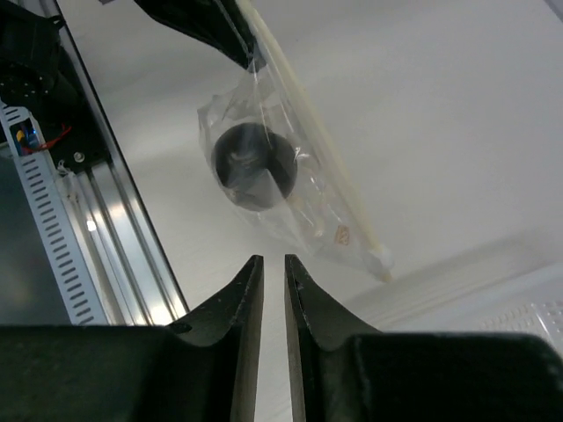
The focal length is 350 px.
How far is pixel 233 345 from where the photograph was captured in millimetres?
60

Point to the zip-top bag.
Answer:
(310,213)

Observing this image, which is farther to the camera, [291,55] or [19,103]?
[291,55]

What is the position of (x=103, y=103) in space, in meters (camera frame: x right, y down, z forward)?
(-0.254, -0.158, 0.487)

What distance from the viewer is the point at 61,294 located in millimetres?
421

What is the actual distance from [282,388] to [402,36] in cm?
53.0

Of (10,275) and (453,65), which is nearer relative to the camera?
(10,275)

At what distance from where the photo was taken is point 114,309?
0.419 m

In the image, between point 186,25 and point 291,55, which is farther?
point 291,55

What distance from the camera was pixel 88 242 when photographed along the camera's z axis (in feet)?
1.436

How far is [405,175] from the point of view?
0.472 meters

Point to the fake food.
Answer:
(253,167)

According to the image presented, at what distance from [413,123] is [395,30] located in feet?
0.530

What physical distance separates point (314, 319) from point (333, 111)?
0.452 m

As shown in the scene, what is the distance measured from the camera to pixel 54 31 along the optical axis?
385 mm

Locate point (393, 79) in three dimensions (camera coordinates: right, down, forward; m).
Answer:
(0.167, -0.200, 0.509)

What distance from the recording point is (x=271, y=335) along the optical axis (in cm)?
41.8

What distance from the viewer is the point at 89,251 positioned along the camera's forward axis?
0.435 m

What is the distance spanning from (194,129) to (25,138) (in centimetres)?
23.1
